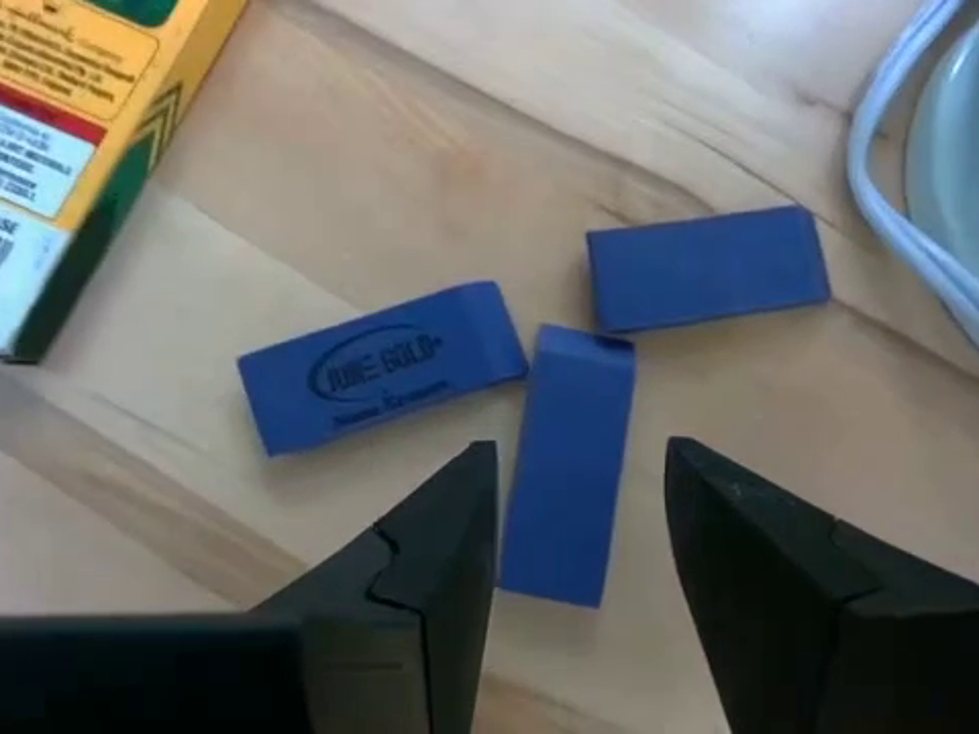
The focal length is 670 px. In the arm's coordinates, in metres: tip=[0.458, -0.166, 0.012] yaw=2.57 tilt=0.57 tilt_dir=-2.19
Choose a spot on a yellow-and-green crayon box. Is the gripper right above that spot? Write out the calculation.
Yellow-and-green crayon box: pixel (23, 141)
Where the gripper would land: (583, 478)
Gap right in the picture ≈ -0.104 m
Gap up in the picture ≈ 0.058 m
Picture right, in the arm's axes = (cos(yaw), sin(yaw)) = (cos(2.57), sin(2.57)) = (-0.841, 0.541)
Picture up, in the arm's axes = (-sin(yaw), cos(yaw)) = (-0.541, -0.841)
Move = gap right * picture right + gap up * picture up = -0.104 * (-0.841, 0.541) + 0.058 * (-0.541, -0.841) = (0.056, -0.105) m
Goal = tip + move = (0.458, -0.166) + (0.056, -0.105) = (0.514, -0.271) m
Length of the move = sqrt(0.056^2 + (-0.105)^2) = 0.119 m
Lined up (within 0.02 m)? 0.119 >= 0.02, so no
